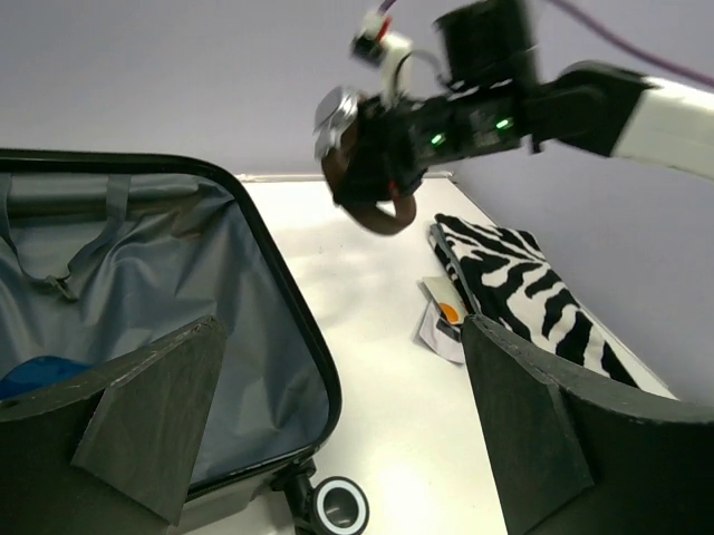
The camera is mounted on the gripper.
Prompt: Is it the spot at (x=214, y=239) or the spot at (x=640, y=270) that's farther from the camera?
Response: the spot at (x=640, y=270)

Prompt: From this vantage point, how far off is the spot at (x=202, y=279)?
Response: 52.6cm

Prompt: does the spot at (x=563, y=181) exceed 170cm in distance from the camera
Return a boolean.
Response: false

Prompt: Between the spot at (x=552, y=249) and the spot at (x=187, y=302), which is at greater depth?
Response: the spot at (x=552, y=249)

Prompt: At what distance from the camera does the spot at (x=618, y=354) appear?
Response: 74.4cm

Prompt: Length of the straight line joining the spot at (x=187, y=302) and the spot at (x=214, y=239)?
Response: 8.9cm

Prompt: Roughly how far is the spot at (x=618, y=354) from the spot at (x=563, y=181) in the actual scene?
Response: 35.5cm

Prompt: Compute the norm of the vector from the spot at (x=552, y=249) to the spot at (x=640, y=270).
Response: 17.5cm

